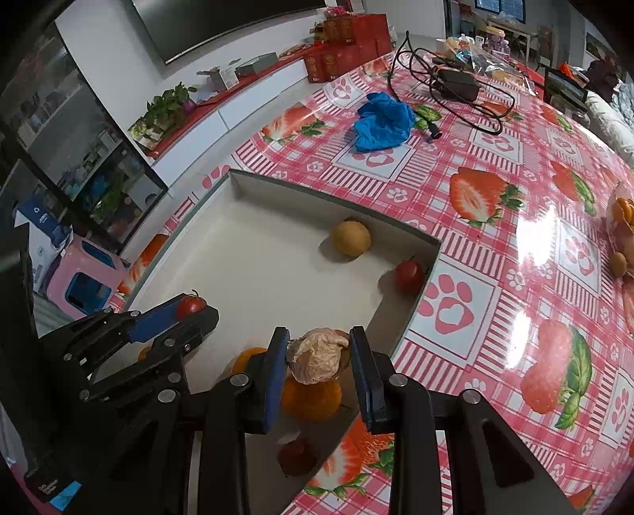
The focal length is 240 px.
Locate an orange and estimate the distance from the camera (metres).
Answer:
(313,400), 0.118 metres

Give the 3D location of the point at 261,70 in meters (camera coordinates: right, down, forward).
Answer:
(-0.432, -1.484, 1.327)

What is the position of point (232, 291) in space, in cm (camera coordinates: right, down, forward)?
(-7.3, 1.8, 19.5)

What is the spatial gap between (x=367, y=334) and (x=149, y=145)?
156.5 centimetres

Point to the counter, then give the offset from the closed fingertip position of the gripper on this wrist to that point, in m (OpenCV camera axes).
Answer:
(495, 198), offset (0.171, -0.107, 0.056)

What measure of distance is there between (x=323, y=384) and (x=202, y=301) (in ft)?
0.335

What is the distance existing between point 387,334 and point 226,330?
0.121m

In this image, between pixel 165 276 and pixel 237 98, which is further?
pixel 237 98

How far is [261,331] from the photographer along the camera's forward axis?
174 mm

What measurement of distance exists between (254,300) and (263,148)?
0.615 ft

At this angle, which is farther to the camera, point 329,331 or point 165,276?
point 165,276

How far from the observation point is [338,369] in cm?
11.0

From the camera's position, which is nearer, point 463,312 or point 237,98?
point 463,312

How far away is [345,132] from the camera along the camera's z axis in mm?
274

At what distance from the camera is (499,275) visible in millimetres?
155

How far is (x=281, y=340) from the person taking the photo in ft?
0.354

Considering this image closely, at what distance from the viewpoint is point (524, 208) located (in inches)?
6.81

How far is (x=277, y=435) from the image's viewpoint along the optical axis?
0.135m

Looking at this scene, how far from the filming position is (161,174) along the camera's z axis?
3.677 feet
